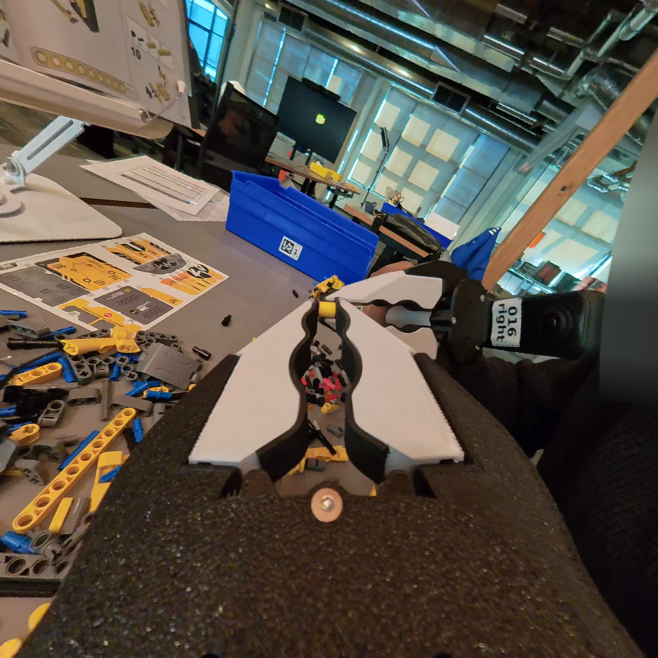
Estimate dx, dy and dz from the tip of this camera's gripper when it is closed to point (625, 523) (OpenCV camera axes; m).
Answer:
(0.197, 0.144, 0.031)

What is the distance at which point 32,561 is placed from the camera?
11.4cm

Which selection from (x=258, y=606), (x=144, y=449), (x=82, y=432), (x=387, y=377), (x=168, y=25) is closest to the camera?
(x=258, y=606)

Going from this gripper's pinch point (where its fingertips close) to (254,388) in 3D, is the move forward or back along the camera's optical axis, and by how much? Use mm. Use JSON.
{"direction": "back", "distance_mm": 71}

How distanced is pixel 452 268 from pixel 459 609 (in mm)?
217

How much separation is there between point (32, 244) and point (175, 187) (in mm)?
390

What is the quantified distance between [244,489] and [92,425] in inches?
6.79

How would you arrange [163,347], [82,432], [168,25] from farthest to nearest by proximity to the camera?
1. [168,25]
2. [163,347]
3. [82,432]

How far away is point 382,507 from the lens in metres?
0.051

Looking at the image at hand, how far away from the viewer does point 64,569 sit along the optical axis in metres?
0.114

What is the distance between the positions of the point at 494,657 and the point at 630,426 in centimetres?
28.2

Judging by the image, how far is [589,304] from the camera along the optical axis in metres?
0.167

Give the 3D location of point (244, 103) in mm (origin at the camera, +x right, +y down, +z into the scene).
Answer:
(-526, -1398, 1712)

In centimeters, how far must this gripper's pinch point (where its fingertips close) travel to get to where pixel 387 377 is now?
7.5

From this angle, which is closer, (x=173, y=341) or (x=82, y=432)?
(x=82, y=432)

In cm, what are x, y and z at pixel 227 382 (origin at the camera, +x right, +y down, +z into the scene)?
(-3.1, 1.6, 8.4)

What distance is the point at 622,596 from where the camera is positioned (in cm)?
17.1

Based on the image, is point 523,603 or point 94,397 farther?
point 94,397

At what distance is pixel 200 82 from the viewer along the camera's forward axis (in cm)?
198.7

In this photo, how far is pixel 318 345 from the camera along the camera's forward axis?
1.181ft

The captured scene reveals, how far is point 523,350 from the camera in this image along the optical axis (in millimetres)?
211

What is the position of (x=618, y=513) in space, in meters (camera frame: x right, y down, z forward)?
(0.200, 0.127, 0.190)

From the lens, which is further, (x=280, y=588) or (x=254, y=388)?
(x=254, y=388)

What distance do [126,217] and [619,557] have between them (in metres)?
0.605

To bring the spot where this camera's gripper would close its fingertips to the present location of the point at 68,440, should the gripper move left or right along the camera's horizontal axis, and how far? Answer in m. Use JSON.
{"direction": "left", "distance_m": 0.146}

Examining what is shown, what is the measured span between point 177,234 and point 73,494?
378 millimetres

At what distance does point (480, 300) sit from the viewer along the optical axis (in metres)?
0.237
